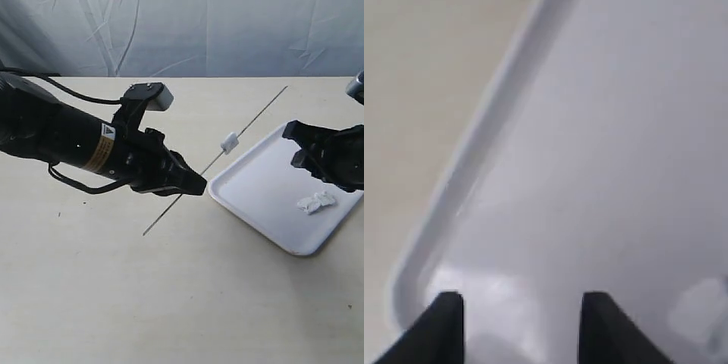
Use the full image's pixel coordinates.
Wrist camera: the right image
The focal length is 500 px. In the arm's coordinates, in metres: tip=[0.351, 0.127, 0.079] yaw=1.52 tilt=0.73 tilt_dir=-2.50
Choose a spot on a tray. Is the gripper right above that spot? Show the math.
Tray: at (468, 176)
Where the gripper would land: (639, 312)
Offset right in the picture ≈ -0.088 m
Offset up in the picture ≈ 0.067 m
Picture right, in the arm's axes = (cos(yaw), sin(yaw)) = (cos(1.52), sin(1.52)) = (0.051, 0.999)
Picture up, in the arm's axes = (-sin(yaw), cos(yaw)) = (-0.999, 0.051)
Move = offset right * picture right + offset up * picture up = -0.088 * (0.051, 0.999) + 0.067 * (-0.999, 0.051) = (-0.071, -0.084) m
Target = tip + move = (0.351, 0.127) + (-0.071, -0.084) = (0.280, 0.043) m
Distance to move = sqrt((-0.071)^2 + (-0.084)^2) = 0.110 m
Lined up (within 0.02 m)? 0.110 >= 0.02, so no
